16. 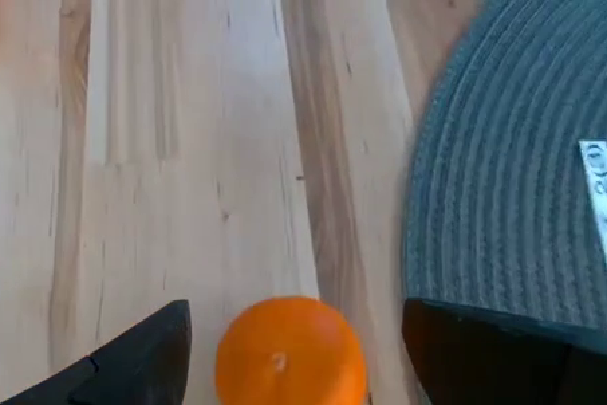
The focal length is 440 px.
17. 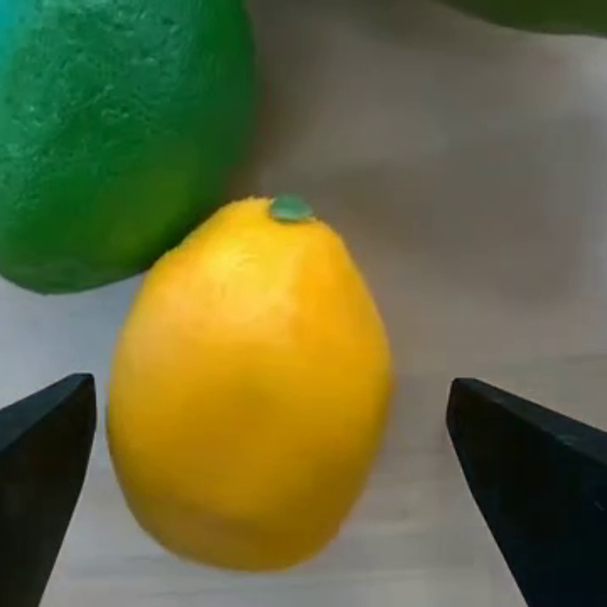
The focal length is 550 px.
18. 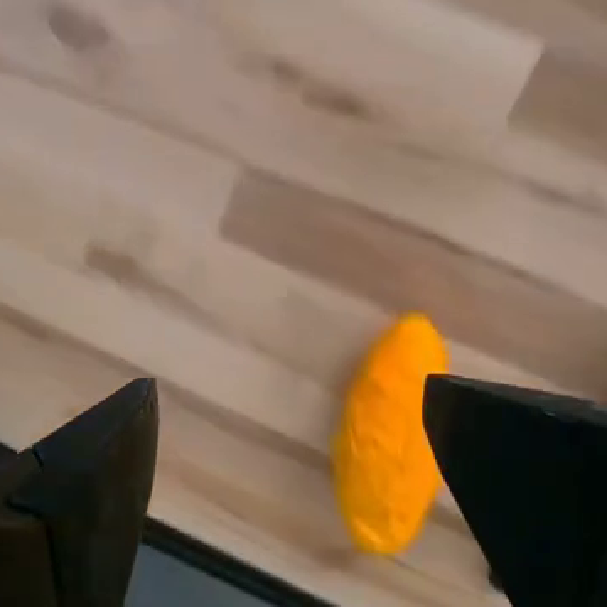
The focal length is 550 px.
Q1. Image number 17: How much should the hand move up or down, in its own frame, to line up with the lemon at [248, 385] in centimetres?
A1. up 1.9

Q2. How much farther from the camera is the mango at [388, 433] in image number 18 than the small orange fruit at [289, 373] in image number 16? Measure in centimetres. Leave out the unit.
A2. 12.0

